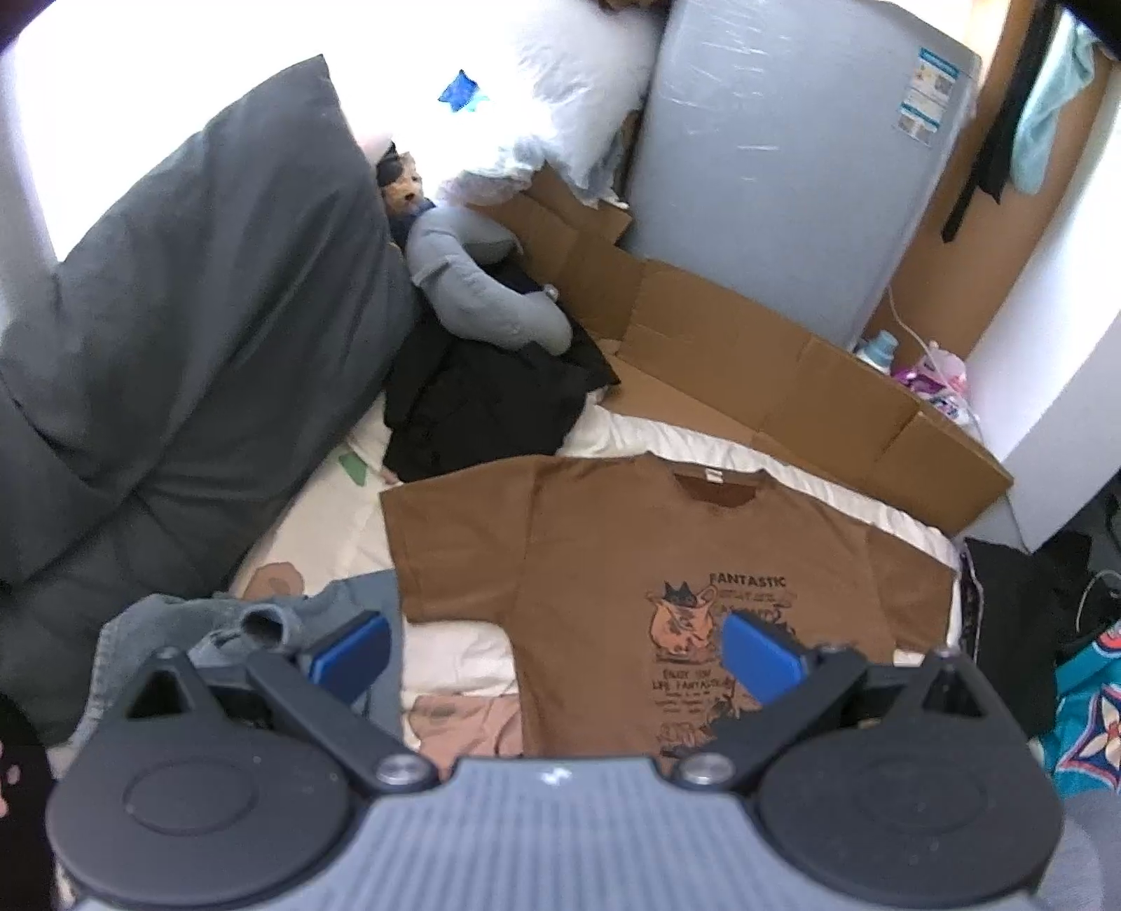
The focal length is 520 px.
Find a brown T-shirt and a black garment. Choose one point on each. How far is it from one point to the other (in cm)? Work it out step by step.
Brown T-shirt: at (613, 570), depth ≈ 61.5 cm
Black garment: at (464, 403), depth ≈ 65.7 cm
Difference in the image plane ≈ 27.9 cm
Depth difference = 65.7 - 61.5 = 4.2 cm
Total distance = √(difference in the image plane² + depth difference²) = √(27.9² + 4.2²) = 28.2 cm
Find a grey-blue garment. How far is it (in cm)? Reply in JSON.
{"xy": [324, 612], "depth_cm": 49.7}
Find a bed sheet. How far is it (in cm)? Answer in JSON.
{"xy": [328, 536], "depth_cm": 57.7}
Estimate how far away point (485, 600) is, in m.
0.548
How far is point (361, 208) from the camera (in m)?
0.521
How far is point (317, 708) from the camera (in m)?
0.069
